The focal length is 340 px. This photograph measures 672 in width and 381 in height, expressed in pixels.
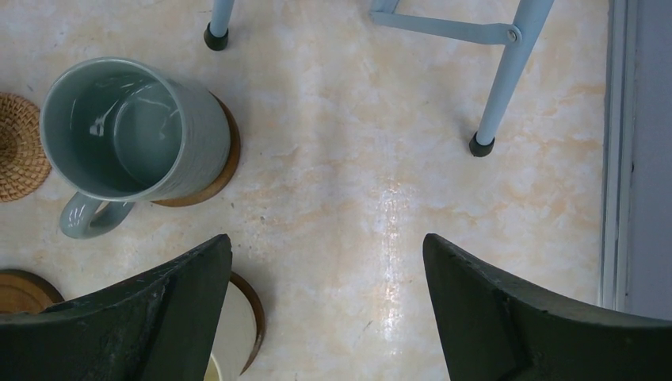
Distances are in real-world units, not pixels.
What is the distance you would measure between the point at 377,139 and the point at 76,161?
0.752ft

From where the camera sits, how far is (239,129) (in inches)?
12.14

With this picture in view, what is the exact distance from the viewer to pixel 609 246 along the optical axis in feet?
1.047

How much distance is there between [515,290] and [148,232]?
312mm

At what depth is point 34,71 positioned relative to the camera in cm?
30.3

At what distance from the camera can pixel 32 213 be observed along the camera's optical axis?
307mm

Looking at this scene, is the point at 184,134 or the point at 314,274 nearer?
the point at 184,134

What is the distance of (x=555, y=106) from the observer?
313mm

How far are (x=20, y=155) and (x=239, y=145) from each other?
0.194m

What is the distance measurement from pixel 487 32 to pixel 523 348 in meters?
0.159

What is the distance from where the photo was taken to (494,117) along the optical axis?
0.243m

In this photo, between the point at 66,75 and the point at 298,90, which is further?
the point at 298,90

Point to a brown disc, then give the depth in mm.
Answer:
[224, 171], 298 mm

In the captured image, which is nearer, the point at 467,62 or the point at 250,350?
the point at 250,350

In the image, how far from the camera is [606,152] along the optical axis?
0.315 meters

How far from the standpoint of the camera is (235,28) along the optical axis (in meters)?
0.305

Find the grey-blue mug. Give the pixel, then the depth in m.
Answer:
(135, 127), 0.288 m

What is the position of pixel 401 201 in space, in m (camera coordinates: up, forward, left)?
(-0.008, 0.313, -0.059)

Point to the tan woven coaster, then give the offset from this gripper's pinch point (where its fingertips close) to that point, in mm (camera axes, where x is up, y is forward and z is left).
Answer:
(17, 146), offset (61, 150, 278)

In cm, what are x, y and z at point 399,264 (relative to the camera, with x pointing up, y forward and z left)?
(-6.6, 31.5, -5.8)
